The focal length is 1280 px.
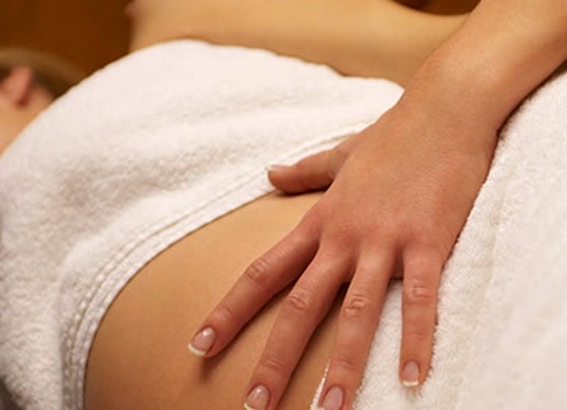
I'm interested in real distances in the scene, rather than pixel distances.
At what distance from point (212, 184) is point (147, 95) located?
4.8 inches

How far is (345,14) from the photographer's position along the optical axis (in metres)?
1.05

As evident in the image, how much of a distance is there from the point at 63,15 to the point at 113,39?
12 cm

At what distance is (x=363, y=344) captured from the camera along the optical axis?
0.71 meters

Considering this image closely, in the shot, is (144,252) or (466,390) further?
(144,252)

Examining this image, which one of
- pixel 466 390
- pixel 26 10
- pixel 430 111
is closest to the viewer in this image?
pixel 466 390

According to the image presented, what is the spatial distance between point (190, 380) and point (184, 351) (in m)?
0.02

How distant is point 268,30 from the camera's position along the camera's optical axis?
1.07 m

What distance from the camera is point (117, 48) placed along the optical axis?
2856 millimetres

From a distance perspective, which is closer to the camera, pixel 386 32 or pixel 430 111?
pixel 430 111

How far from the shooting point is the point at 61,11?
111 inches

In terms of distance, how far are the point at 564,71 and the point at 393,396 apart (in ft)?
0.79

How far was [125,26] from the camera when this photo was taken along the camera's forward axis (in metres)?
2.85

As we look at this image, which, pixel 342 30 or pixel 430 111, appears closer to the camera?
pixel 430 111

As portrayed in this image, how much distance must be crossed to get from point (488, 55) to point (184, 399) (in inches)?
11.2

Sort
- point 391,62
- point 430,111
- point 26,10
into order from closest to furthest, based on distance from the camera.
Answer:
point 430,111
point 391,62
point 26,10

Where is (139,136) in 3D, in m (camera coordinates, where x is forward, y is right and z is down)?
(0.97, -0.11, -0.05)

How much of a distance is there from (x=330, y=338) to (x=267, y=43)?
15.1 inches

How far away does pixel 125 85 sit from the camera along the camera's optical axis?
1.03m

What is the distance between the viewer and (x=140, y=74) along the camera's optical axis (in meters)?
1.04

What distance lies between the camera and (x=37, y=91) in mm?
1466

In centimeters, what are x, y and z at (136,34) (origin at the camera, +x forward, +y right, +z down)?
(122, -14, -16)

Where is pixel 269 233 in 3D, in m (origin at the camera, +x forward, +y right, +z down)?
(0.84, -0.01, 0.02)
